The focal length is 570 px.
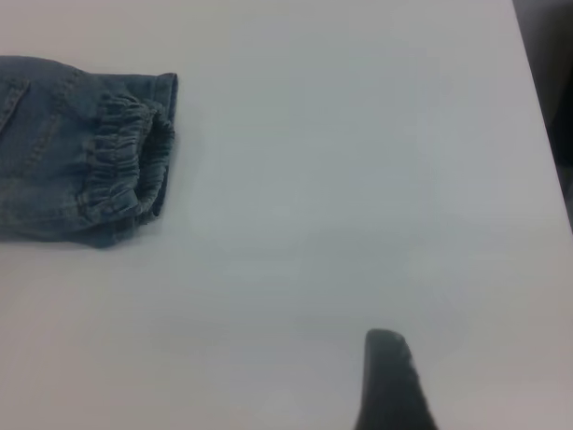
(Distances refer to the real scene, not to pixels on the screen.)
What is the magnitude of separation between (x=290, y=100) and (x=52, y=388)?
32.2 centimetres

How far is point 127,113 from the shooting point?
1.605ft

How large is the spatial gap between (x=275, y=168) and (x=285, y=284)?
0.11 metres

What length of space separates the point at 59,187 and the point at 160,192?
8.2cm

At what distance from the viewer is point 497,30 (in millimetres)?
567

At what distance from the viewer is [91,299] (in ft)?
1.50

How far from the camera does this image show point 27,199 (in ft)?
1.53

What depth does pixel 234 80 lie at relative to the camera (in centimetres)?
56.8

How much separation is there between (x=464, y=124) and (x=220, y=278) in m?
0.26

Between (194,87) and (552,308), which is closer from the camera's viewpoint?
(552,308)

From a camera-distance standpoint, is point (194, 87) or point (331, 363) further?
point (194, 87)

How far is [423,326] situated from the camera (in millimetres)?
417

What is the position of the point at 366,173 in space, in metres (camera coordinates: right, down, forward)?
(0.069, -0.036, 0.493)

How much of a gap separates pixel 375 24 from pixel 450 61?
8.9cm

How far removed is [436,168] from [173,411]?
0.945 feet

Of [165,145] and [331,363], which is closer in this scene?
[331,363]

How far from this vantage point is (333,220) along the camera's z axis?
1.548 feet

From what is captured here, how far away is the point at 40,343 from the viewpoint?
1.447 feet

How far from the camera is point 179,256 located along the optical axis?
0.47 meters

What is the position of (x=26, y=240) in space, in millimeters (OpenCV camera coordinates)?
(-224, 22, 492)

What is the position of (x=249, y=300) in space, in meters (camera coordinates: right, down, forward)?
(-0.029, 0.067, 0.442)
